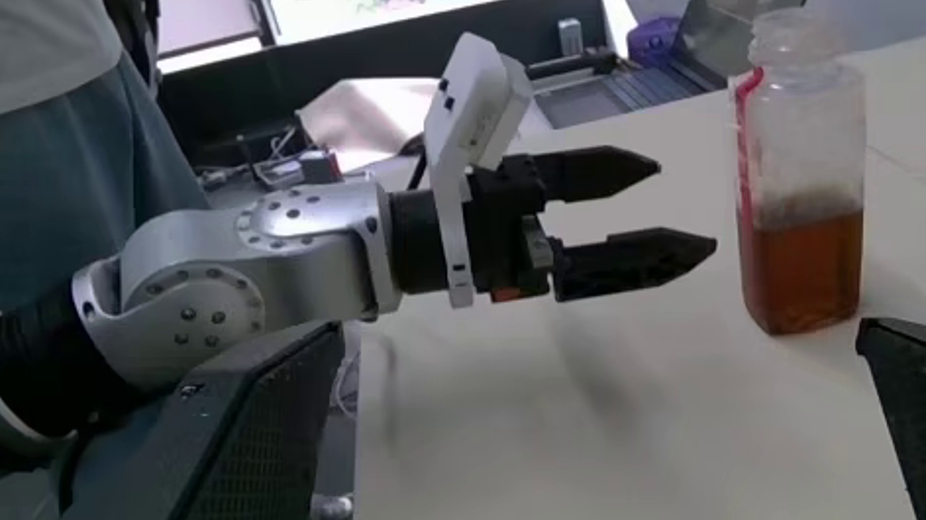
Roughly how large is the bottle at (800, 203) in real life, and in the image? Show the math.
True size ≈ 15.9 cm
Endpoints: (800, 10), (800, 332)
Apparent size = 332 - 10 = 322 px
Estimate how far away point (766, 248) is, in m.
0.38
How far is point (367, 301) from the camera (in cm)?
32.7
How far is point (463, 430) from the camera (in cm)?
39.0
